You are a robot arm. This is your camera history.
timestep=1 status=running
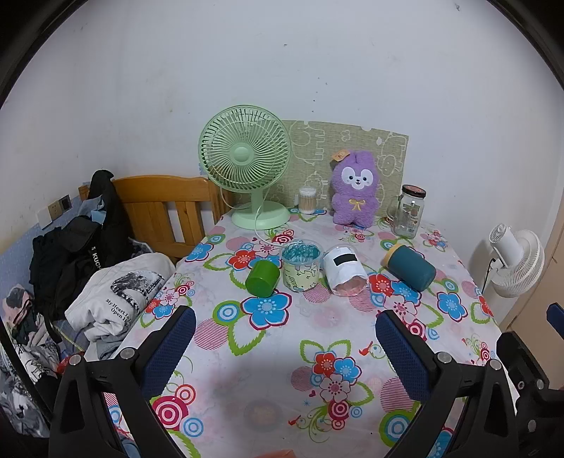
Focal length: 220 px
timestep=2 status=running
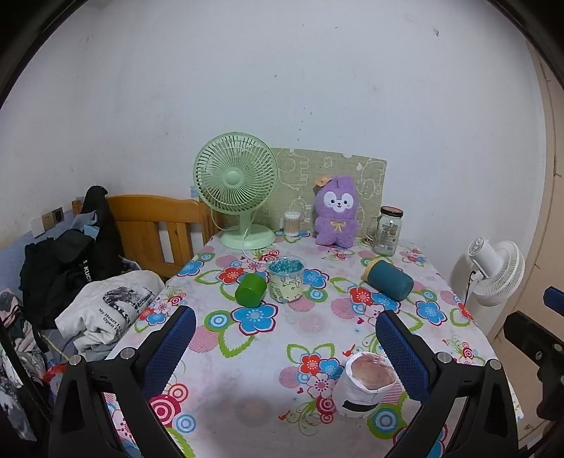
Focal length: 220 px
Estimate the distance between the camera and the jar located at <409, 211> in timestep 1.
51.4 cm
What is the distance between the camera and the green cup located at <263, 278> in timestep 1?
35.5 cm
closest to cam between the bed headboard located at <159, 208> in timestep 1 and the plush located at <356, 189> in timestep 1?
the plush
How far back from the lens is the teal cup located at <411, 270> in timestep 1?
37.6 cm
